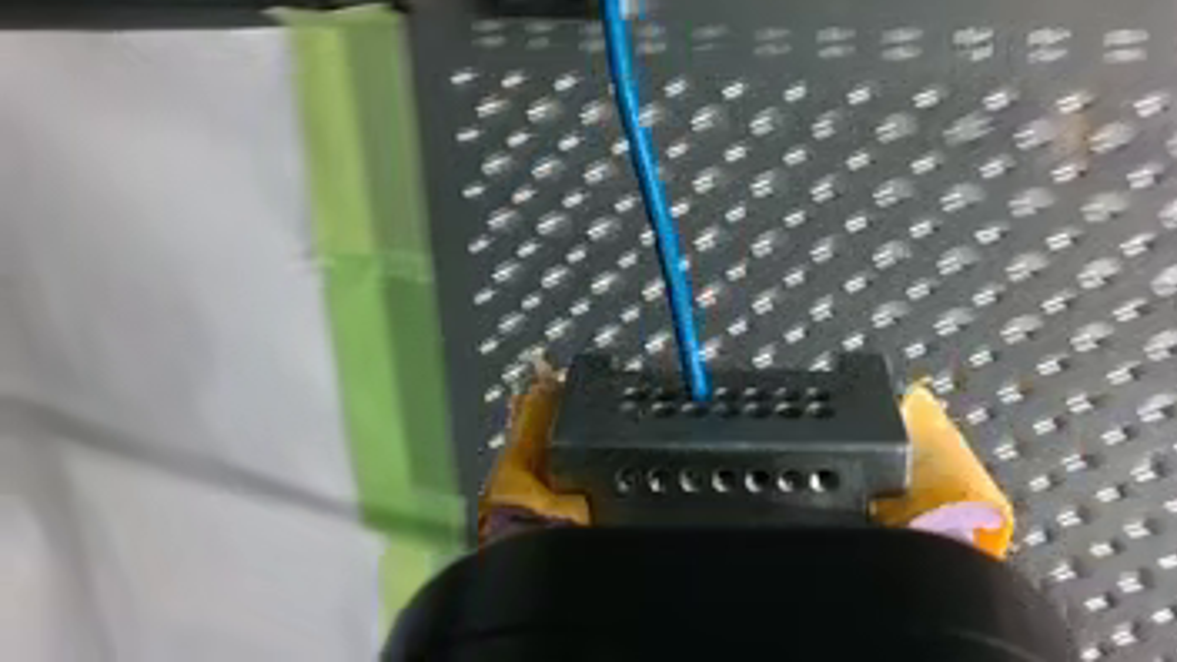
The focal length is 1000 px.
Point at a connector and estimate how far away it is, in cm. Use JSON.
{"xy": [727, 426], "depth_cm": 11.5}
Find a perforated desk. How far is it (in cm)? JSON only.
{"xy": [1168, 245], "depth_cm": 28.6}
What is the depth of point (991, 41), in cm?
28.5
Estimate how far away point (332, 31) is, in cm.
35.9
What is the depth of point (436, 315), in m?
0.383
